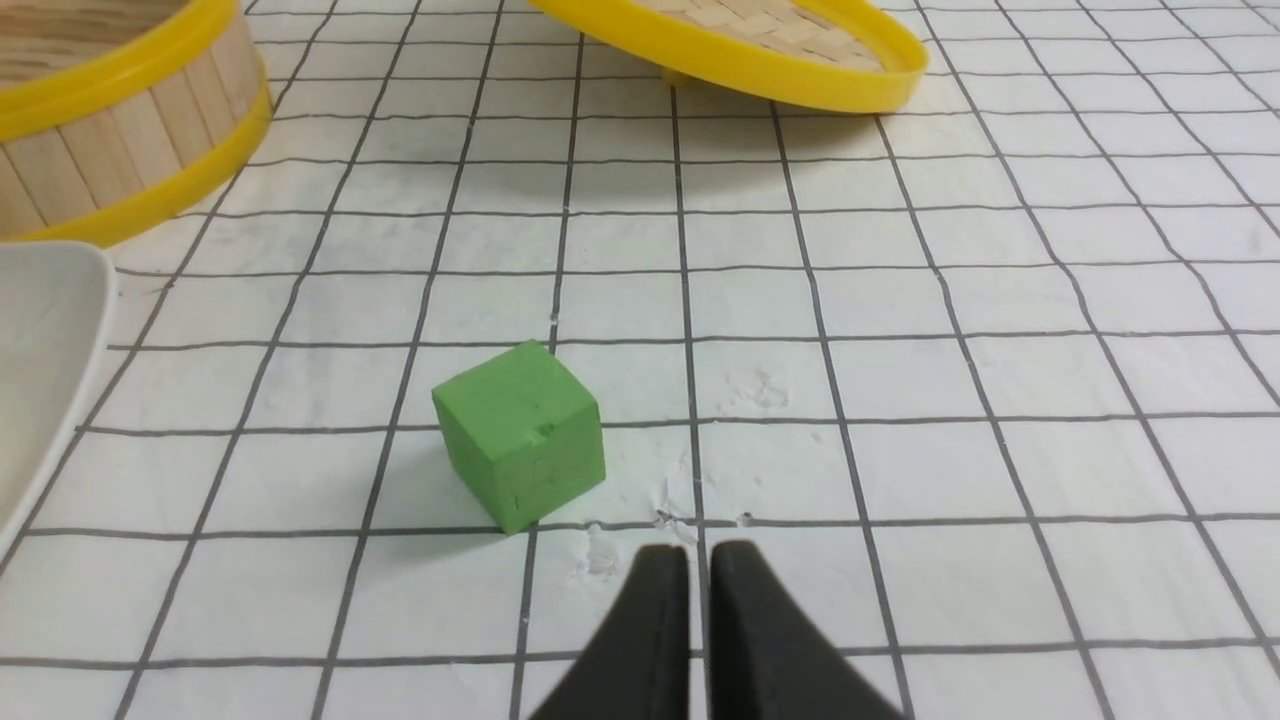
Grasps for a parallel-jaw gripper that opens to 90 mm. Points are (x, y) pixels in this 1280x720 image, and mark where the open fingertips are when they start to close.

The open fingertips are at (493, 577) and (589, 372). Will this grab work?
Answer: Yes

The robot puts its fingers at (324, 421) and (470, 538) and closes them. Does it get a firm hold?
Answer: No

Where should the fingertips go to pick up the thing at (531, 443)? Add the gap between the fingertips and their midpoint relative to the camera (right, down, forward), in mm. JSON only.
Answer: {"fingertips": [[437, 508], [604, 415]], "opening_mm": 58, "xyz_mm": [-40, 25, 268]}

